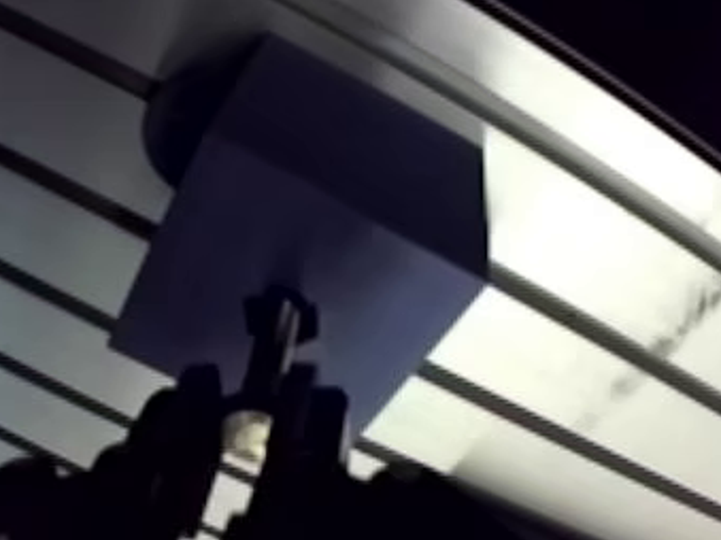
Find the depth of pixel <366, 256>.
189 mm

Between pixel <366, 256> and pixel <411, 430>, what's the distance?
149 mm

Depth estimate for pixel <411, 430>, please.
321 mm

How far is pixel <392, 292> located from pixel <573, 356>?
120 mm

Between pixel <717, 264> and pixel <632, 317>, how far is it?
36 mm

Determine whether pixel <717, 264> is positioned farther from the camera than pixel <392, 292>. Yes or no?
Yes

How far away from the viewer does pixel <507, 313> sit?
282 mm

